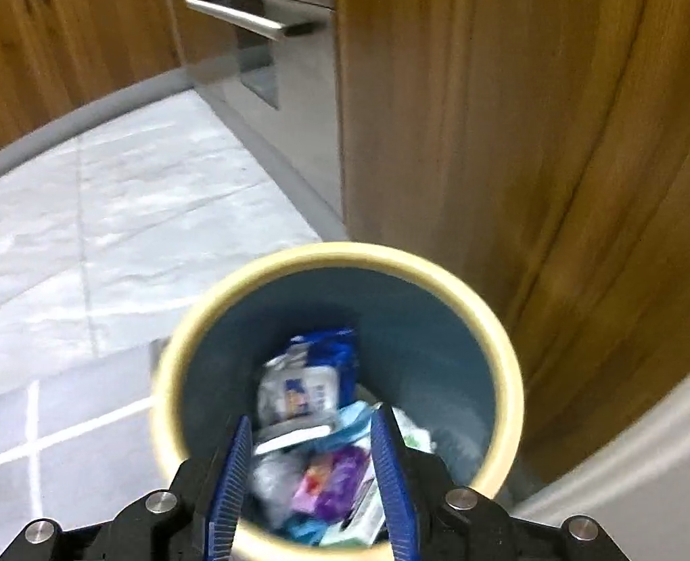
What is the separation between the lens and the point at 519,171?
10.66 inches

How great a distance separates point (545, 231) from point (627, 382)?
121 millimetres

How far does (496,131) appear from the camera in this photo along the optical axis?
0.900ft

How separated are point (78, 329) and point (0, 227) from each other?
595 millimetres

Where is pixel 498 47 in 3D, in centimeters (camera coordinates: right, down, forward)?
(10.4, -15.7, 23.4)

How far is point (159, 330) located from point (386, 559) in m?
0.552

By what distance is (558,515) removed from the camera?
181 mm

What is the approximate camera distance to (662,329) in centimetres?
19.9

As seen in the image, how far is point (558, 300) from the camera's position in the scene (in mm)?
281

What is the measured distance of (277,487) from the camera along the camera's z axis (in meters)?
0.362

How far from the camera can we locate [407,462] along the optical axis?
0.088 m

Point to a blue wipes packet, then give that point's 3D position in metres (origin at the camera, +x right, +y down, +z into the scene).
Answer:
(305, 386), at (-0.039, 0.105, 0.403)

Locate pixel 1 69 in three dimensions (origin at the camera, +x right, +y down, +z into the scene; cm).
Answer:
(-106.0, -71.7, 85.5)

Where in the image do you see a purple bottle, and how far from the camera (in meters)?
(332, 478), 0.374 meters

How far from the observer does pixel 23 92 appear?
3.134 feet

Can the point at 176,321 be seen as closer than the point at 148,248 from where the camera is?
Yes

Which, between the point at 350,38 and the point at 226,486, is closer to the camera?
the point at 226,486

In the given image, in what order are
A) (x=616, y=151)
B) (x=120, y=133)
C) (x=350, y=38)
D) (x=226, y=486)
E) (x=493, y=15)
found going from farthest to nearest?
(x=120, y=133)
(x=350, y=38)
(x=493, y=15)
(x=616, y=151)
(x=226, y=486)

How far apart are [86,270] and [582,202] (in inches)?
33.09
